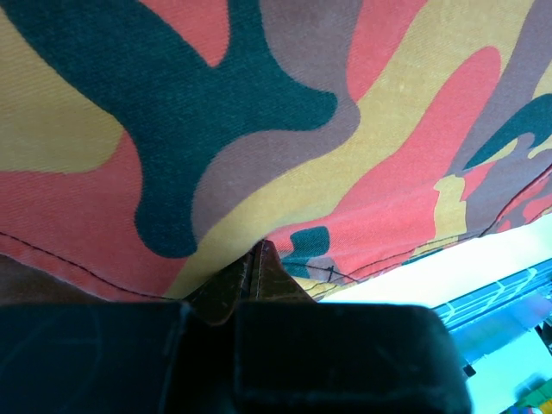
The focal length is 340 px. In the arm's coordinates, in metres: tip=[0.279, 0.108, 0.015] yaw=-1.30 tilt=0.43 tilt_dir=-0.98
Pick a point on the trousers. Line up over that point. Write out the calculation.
Trousers: pixel (260, 103)
Going straight down, the gripper lands at: (257, 248)
Error right in the picture: about -0.001 m
Error up in the picture: about 0.072 m
Picture right, in the arm's axes = (cos(yaw), sin(yaw)) = (cos(-1.30), sin(-1.30)) = (0.267, -0.964)
Picture up, in the arm's axes = (-sin(yaw), cos(yaw)) = (0.964, 0.267)
Move = error right * picture right + error up * picture up = -0.001 * (0.267, -0.964) + 0.072 * (0.964, 0.267) = (0.069, 0.020) m
Target = tip + move = (0.279, 0.108) + (0.069, 0.020) = (0.348, 0.128) m
Length of the move = sqrt(0.069^2 + 0.020^2) = 0.072 m
Lined up already (within 0.02 m)? 0.072 >= 0.02, so no
